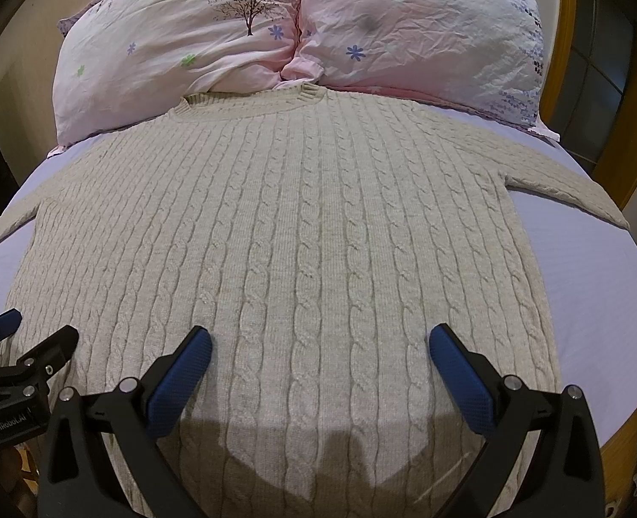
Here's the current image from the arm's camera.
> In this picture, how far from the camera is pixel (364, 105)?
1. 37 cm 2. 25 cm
2. 25 cm
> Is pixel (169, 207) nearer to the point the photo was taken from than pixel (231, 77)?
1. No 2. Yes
2. Yes
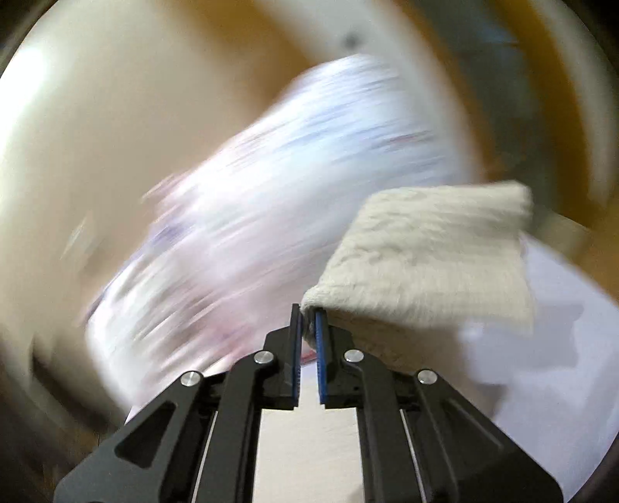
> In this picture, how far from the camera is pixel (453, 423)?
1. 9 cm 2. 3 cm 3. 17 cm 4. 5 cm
4. 5 cm
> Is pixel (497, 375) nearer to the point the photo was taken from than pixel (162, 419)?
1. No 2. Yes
1. No
